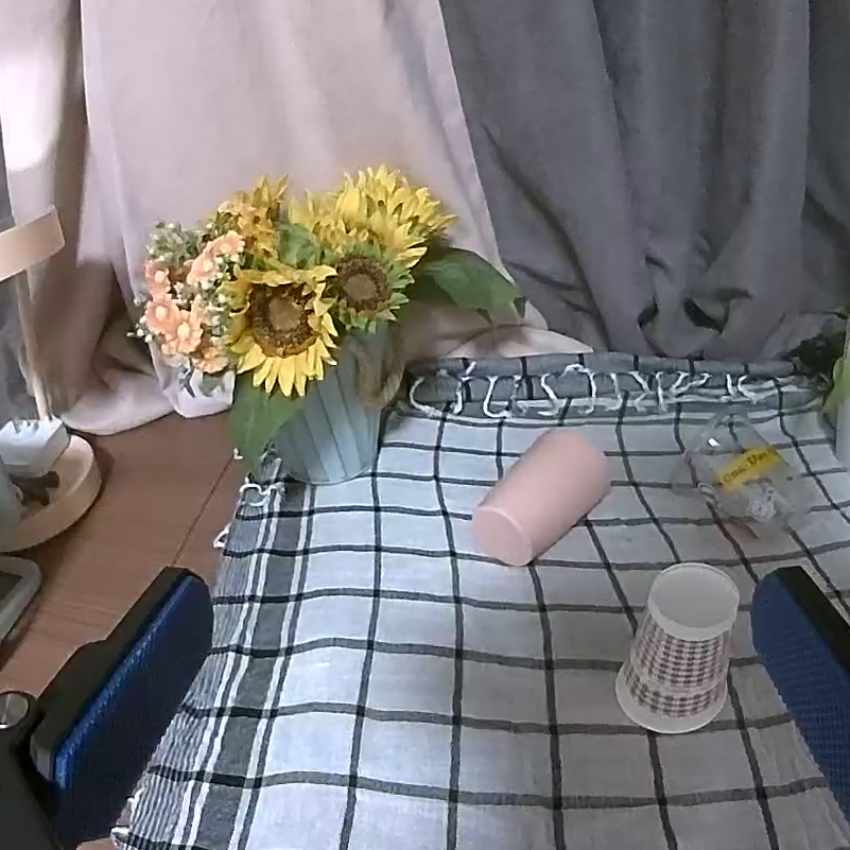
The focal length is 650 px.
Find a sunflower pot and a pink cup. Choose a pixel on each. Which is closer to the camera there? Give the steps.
Sunflower pot: at (327, 440), depth ≈ 58.1 cm
Pink cup: at (556, 484), depth ≈ 51.0 cm
Compare the depths: 51.0 < 58.1
Closer to the camera: pink cup
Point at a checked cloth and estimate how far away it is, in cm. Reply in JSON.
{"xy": [403, 819], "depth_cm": 31.1}
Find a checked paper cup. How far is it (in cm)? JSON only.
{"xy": [675, 671], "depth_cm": 33.8}
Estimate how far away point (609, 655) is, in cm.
41.7
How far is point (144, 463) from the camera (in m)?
0.650
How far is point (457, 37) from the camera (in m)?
0.596
